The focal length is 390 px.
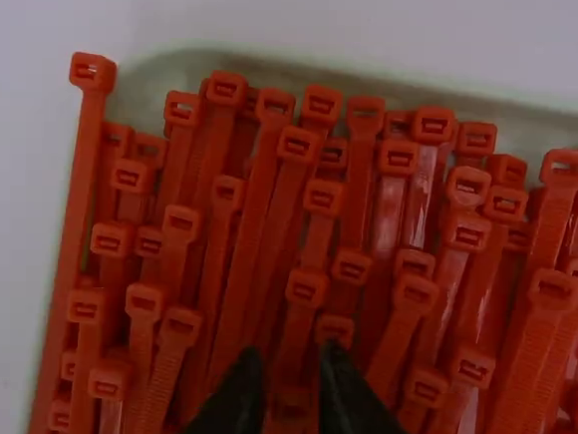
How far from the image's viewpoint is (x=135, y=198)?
0.333 feet

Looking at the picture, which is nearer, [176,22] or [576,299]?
[576,299]

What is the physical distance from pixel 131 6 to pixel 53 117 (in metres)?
0.04

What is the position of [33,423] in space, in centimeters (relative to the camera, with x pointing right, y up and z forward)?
(-6.9, -5.6, 10.4)

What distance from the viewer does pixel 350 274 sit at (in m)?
0.10

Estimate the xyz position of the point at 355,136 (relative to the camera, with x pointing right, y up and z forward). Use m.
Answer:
(0.017, 0.020, 0.099)

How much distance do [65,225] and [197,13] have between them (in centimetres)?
6.9

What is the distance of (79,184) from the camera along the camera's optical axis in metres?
0.10

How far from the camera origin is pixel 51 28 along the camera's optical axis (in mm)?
114

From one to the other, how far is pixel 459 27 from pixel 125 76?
91mm

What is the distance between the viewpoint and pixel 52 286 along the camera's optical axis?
108 mm

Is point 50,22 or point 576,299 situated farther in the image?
point 50,22

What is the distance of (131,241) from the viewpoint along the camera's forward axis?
0.10 metres

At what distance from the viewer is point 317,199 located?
0.10 m

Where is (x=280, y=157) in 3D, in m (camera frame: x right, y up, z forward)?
(-0.002, 0.015, 0.098)

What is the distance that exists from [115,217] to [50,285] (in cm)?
2.9

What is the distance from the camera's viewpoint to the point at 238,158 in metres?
0.10

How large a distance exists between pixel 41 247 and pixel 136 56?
0.06 meters

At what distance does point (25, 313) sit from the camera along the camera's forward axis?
4.44 inches
